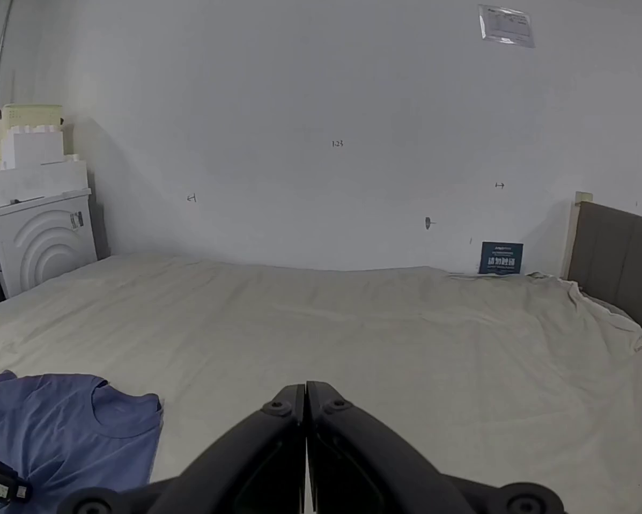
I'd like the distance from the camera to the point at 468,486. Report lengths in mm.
I'd estimate 55 mm.

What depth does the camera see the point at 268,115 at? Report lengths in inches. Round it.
Around 42 in.

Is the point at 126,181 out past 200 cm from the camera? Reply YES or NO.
NO

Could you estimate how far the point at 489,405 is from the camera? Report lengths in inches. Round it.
17 in.

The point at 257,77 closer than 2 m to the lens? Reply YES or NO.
YES

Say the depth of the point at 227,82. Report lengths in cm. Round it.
Estimated at 106 cm.

